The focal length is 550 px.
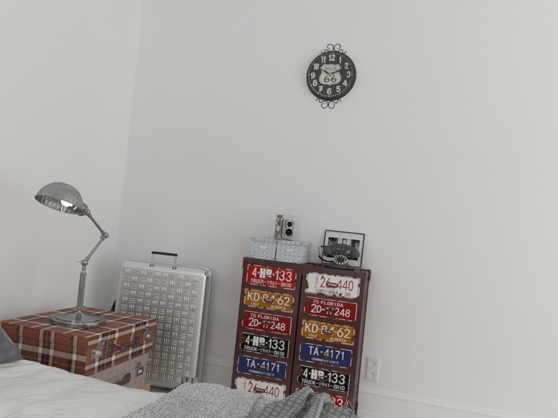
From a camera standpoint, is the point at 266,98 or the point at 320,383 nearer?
the point at 320,383

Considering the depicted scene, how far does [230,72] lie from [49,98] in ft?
3.98

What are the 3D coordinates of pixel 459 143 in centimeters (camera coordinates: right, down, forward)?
(109, -40, 333)

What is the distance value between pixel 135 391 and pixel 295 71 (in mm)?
2434

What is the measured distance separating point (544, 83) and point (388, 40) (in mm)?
953

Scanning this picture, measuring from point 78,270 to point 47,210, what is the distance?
1.72ft

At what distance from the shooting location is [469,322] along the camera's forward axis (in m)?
3.26

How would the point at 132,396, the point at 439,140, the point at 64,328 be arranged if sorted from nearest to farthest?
1. the point at 132,396
2. the point at 64,328
3. the point at 439,140

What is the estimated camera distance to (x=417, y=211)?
11.1 ft

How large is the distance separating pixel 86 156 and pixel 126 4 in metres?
1.13

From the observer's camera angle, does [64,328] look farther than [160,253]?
No

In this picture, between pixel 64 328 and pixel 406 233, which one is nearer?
pixel 64 328

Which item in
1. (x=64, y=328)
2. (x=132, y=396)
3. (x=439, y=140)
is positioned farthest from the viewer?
(x=439, y=140)

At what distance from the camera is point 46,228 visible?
3.19 meters

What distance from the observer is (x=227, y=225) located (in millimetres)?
3705

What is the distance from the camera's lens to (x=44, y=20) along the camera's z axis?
3016 mm

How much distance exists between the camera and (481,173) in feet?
10.8

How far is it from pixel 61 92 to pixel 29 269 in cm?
105

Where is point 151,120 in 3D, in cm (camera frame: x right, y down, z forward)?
(-91, -63, 390)

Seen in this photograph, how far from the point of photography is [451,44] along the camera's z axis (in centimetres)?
338

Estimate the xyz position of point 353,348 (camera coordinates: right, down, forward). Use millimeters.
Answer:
(428, 803, 3157)

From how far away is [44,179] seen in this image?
124 inches

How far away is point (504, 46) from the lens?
10.8 feet
